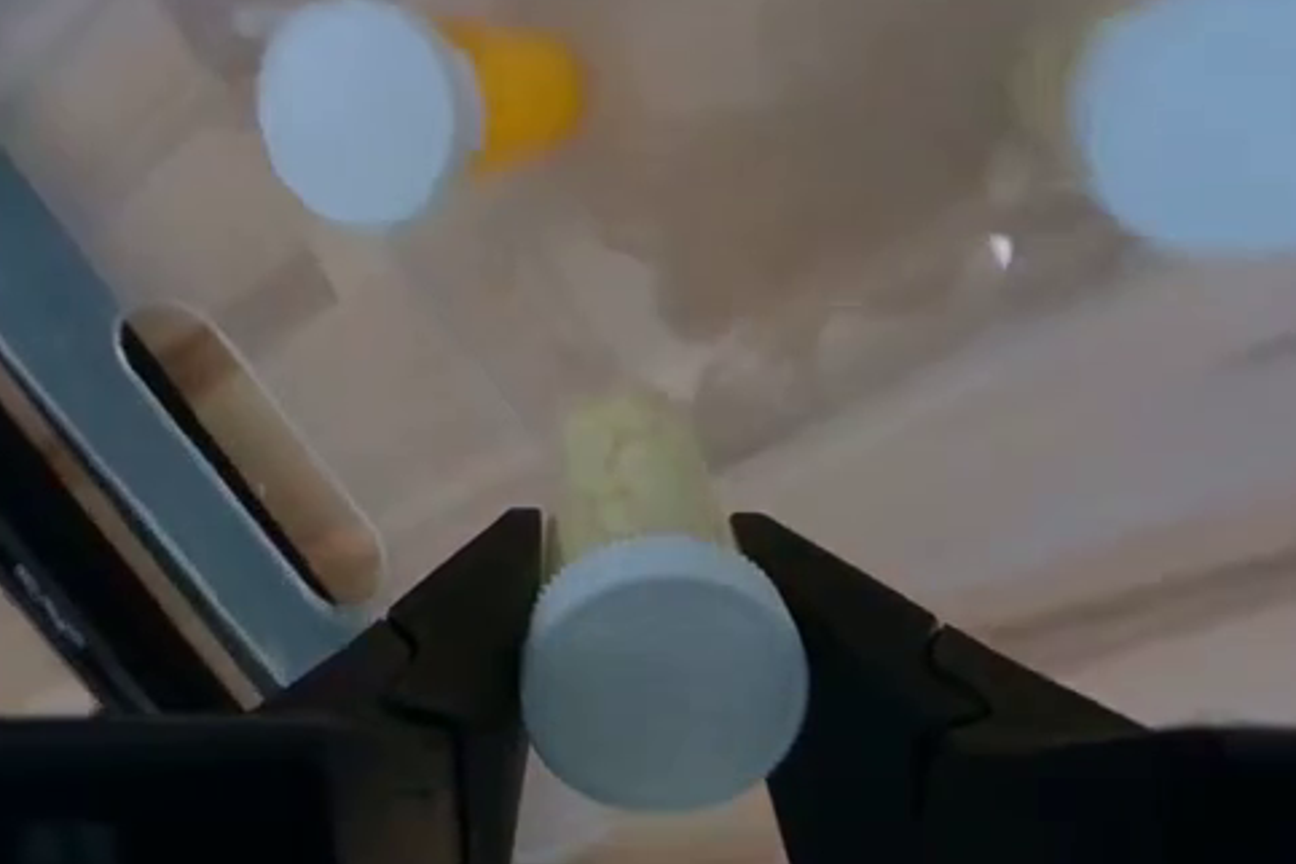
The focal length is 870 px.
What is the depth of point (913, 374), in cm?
16.2
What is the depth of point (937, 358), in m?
0.16
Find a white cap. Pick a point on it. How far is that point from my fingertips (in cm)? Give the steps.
Where the fingertips would meet: pixel (648, 561), depth: about 11.0 cm
White cap: pixel (664, 653), depth: about 7.5 cm
Forward = object depth - fingertip depth = 7.5 - 11.0 = -3.5 cm
Right of the fingertips: about -0.2 cm
Down from the fingertips: about 0.2 cm
Total distance = sqrt(forward^2 + right^2 + down^2) = sqrt((-3.5)^2 + (-0.2)^2 + 0.2^2) = 3.5 cm
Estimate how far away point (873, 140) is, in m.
0.15
